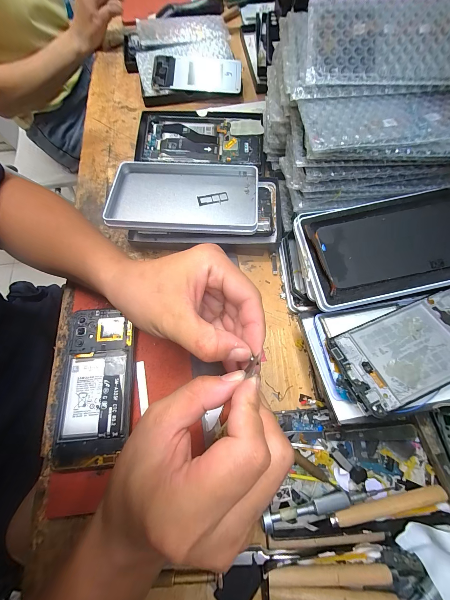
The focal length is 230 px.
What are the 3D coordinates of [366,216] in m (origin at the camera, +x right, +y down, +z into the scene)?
(0.148, -0.087, 0.240)

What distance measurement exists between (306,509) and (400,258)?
24.9 centimetres

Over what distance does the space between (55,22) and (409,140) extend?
699 millimetres

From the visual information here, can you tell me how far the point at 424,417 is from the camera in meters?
0.226

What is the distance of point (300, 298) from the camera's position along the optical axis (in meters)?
0.267

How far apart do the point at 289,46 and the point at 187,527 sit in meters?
0.383

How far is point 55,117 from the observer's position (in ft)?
1.944

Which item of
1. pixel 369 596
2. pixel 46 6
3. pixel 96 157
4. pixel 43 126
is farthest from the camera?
pixel 43 126

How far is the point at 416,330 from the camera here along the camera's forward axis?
21.4 centimetres

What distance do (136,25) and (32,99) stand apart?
0.817 ft

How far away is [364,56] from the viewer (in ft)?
0.653

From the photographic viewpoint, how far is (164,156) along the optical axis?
12.41 inches

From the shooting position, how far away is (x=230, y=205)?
0.975 feet

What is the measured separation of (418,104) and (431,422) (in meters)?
0.295

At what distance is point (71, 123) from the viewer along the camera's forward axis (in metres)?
0.605

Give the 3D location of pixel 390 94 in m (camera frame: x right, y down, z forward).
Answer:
(0.153, -0.190, 0.212)

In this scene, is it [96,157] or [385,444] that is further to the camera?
[96,157]

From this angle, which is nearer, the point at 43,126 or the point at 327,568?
the point at 327,568

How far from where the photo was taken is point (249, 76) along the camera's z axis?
0.439m

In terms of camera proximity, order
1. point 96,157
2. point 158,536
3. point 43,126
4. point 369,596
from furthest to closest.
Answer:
point 43,126 → point 96,157 → point 369,596 → point 158,536

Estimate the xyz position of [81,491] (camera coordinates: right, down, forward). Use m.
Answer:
(-0.136, 0.181, 0.218)

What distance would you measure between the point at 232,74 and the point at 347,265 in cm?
41.9
